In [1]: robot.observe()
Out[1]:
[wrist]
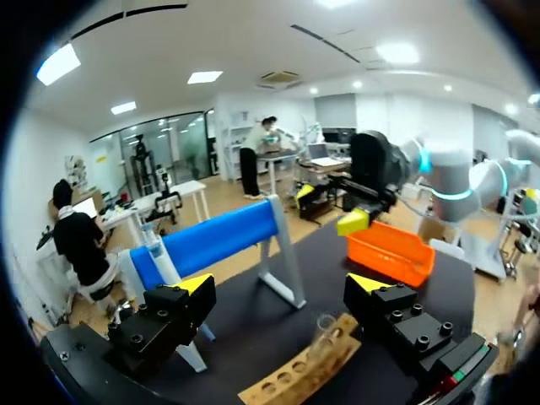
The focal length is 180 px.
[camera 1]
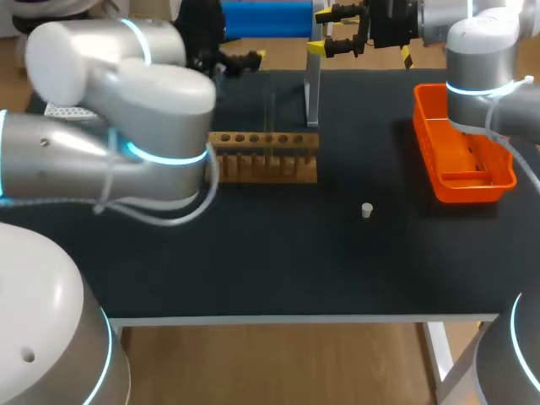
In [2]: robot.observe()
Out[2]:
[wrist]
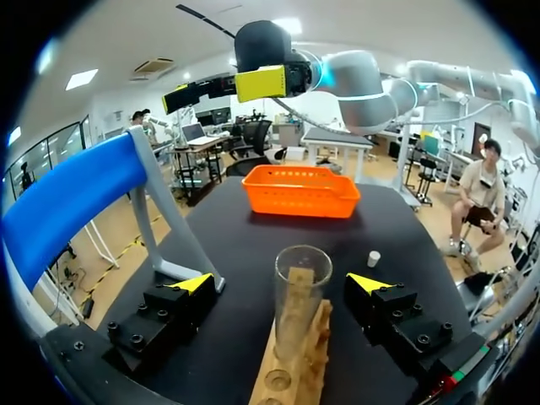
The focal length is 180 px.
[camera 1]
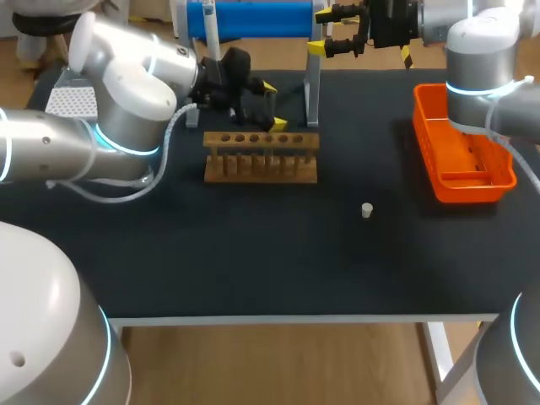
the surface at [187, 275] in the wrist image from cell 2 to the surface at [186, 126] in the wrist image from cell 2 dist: 2.2 meters
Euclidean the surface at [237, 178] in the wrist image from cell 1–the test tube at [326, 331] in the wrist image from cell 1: 4.7 meters
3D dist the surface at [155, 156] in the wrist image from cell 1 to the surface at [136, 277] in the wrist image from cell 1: 5.7 meters
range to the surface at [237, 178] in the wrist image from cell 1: 4.6 meters
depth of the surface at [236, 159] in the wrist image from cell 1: 4.4 meters
